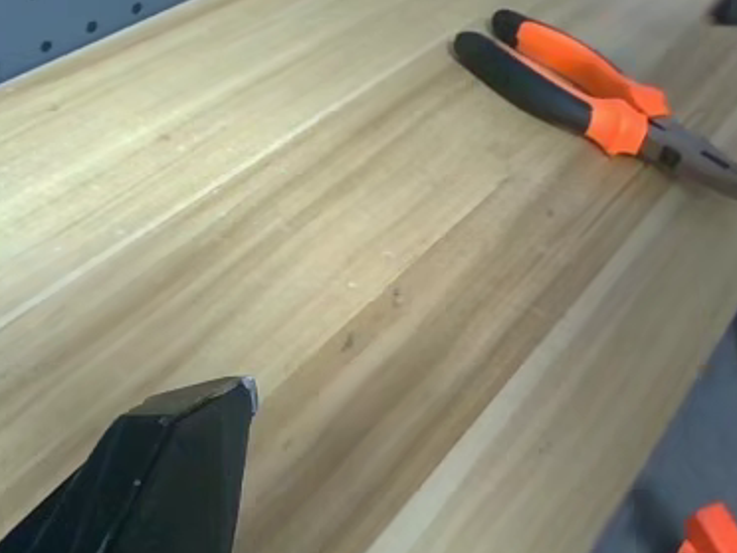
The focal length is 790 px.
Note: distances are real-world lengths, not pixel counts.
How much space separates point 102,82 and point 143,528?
31.0 cm

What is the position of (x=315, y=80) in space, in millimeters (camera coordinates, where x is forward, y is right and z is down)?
(370, -23, -89)

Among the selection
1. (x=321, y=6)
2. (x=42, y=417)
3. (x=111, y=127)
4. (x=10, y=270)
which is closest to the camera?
(x=42, y=417)

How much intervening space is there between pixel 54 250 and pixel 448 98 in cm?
18.8

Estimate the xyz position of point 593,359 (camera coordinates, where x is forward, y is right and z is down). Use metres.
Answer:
(0.284, 0.083, 0.031)

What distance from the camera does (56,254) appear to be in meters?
0.284

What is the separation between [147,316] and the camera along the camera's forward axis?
0.892ft

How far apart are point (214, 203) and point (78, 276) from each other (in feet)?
0.190

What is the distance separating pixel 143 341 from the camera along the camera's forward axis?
265mm

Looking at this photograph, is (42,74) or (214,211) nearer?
(214,211)

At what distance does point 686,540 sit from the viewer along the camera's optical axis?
0.835 meters

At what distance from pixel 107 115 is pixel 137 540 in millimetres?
292

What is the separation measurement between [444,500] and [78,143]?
19.9 centimetres

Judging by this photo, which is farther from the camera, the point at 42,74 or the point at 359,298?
the point at 42,74

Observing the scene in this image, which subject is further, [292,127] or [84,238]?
[292,127]

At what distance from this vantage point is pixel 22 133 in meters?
0.321

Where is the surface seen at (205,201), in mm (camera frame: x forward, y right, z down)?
(310, -61, -28)

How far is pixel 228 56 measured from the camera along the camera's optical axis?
1.220 ft

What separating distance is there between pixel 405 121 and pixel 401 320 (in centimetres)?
11.3

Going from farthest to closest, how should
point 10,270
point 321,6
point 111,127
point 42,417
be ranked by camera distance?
point 321,6 > point 111,127 > point 10,270 > point 42,417

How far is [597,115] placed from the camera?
1.170ft

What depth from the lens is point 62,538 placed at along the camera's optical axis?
6.7 cm

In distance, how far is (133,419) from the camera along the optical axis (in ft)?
0.270
